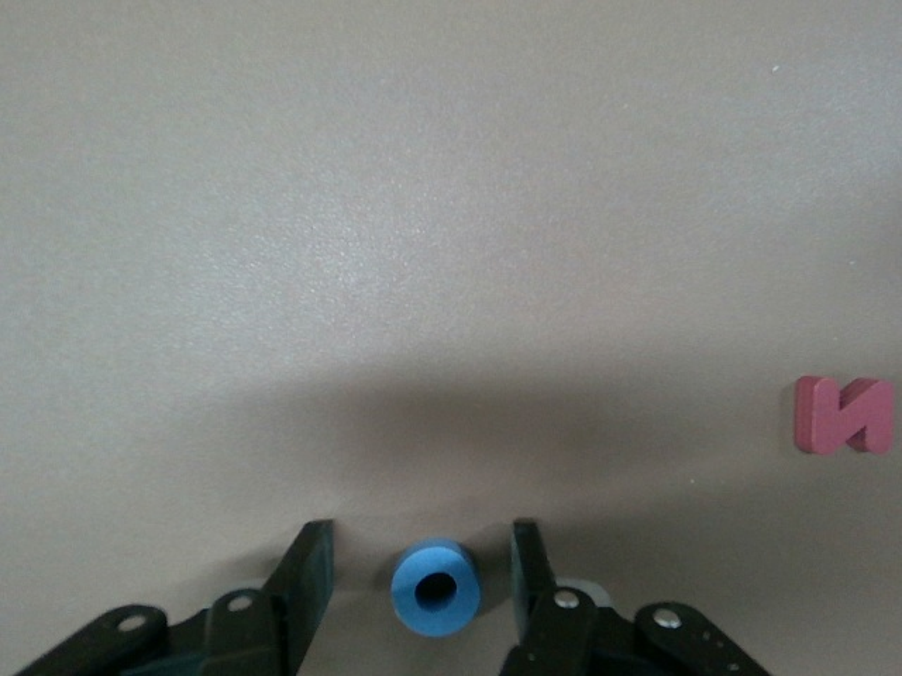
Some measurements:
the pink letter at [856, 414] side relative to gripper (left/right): right
